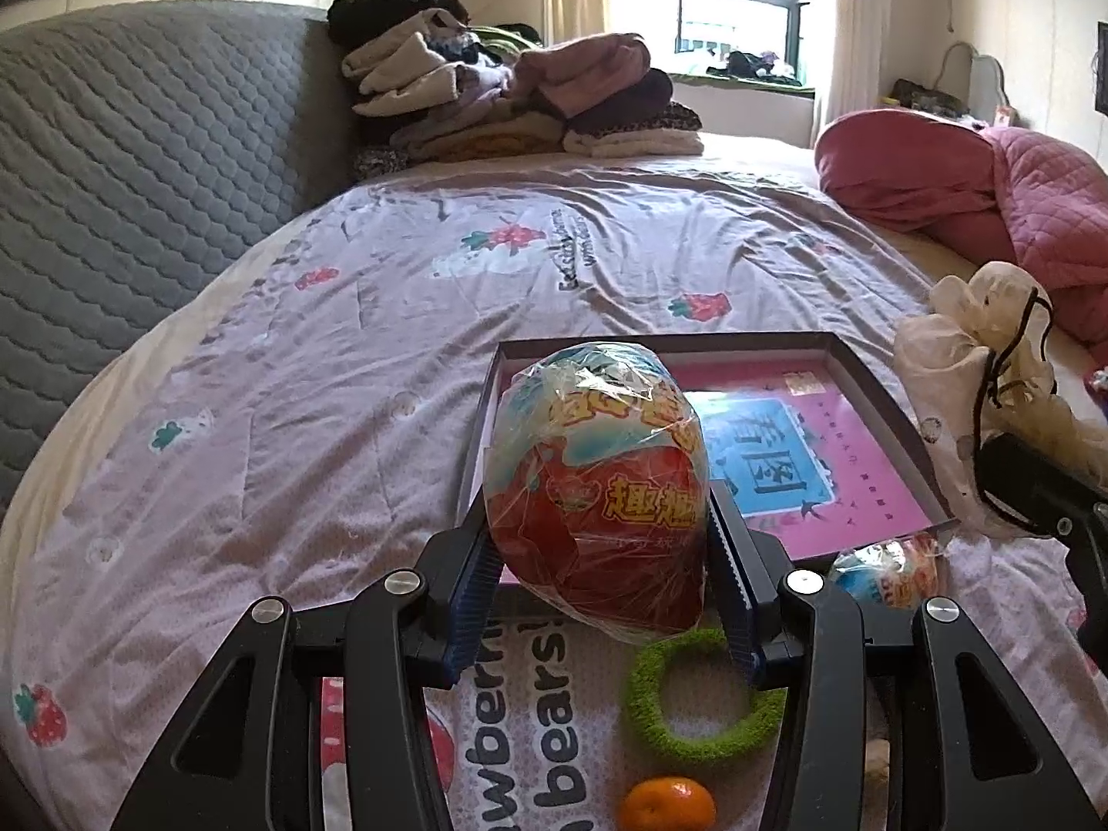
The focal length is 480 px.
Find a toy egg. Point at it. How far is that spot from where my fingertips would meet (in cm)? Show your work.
Where the fingertips would meet: pixel (608, 492), depth ≈ 13.1 cm
Toy egg: pixel (597, 494), depth ≈ 8.7 cm
Ahead = object depth - fingertip depth = 8.7 - 13.1 = -4.4 cm
Right of the fingertips ≈ -0.2 cm
Down from the fingertips ≈ -1.1 cm
Distance = sqrt(ahead^2 + right^2 + down^2) = sqrt((-4.4)^2 + (-0.2)^2 + (-1.1)^2) = 4.5 cm
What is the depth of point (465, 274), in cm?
53.9
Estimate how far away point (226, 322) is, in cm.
44.6
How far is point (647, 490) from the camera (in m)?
0.088
